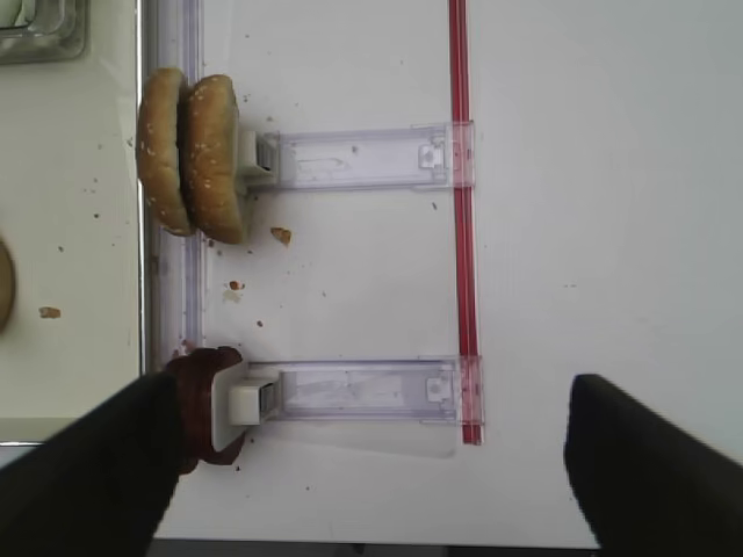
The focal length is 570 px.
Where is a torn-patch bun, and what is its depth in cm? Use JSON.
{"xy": [166, 89], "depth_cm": 25.9}
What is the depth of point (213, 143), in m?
0.267
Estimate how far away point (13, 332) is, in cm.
35.1
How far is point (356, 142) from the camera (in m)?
0.340
